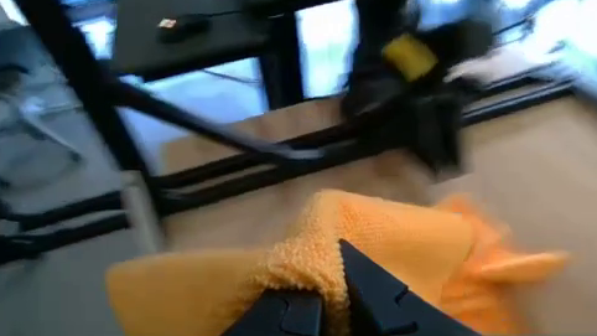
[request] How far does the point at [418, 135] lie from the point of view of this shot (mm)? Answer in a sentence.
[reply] The distance from the camera to the point at [418, 135] is 383 mm.
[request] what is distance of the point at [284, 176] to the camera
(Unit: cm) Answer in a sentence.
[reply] From where the picture was taken, the point at [284, 176] is about 65.3 cm away.
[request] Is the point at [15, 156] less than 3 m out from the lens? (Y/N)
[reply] Y.
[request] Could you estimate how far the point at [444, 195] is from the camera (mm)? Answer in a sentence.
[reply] From the viewpoint of this photo, the point at [444, 195] is 600 mm away.
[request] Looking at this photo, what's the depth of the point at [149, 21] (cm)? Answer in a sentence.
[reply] The camera is separated from the point at [149, 21] by 98.2 cm.
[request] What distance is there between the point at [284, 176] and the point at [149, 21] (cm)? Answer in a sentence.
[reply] The 3D distance between the point at [284, 176] and the point at [149, 21] comes to 59.7 cm.
